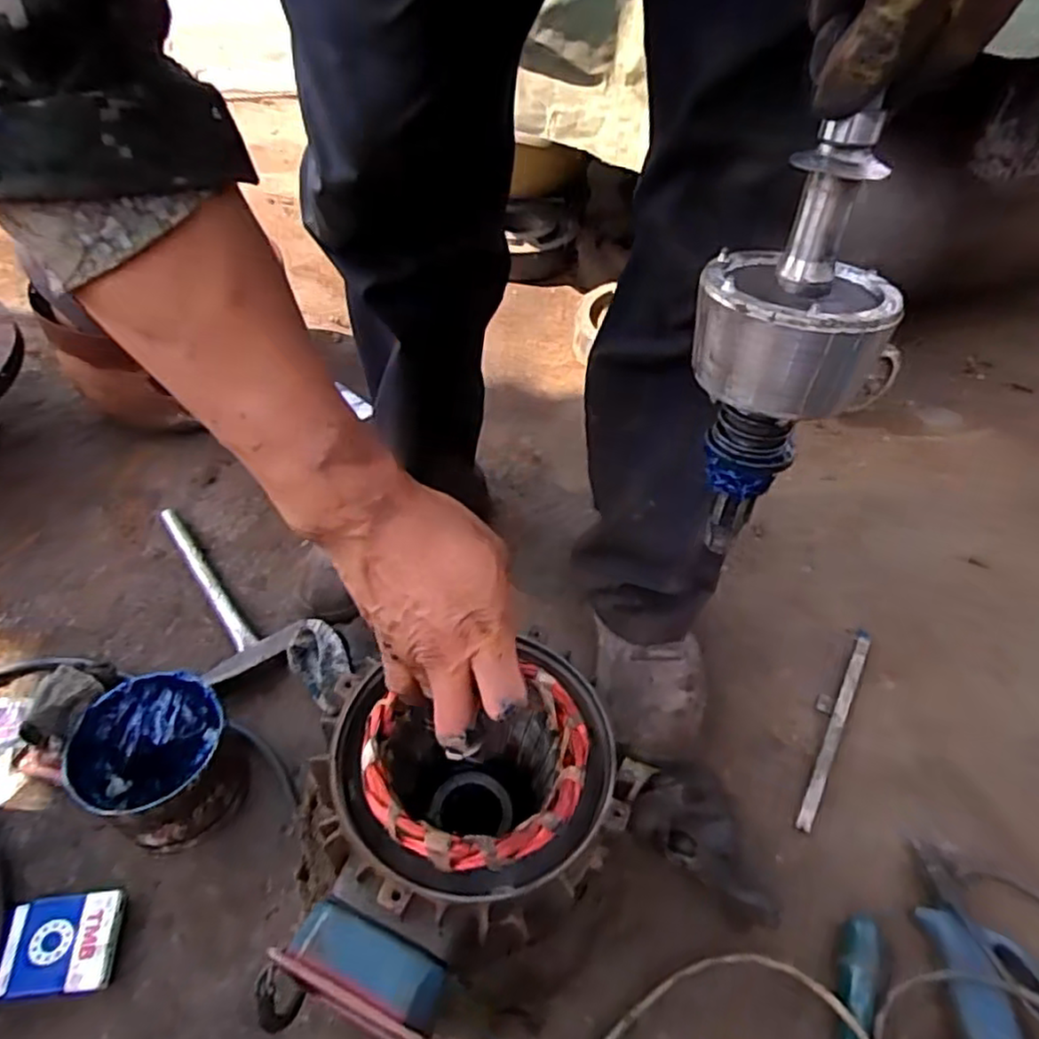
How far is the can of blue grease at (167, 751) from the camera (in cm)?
60.3
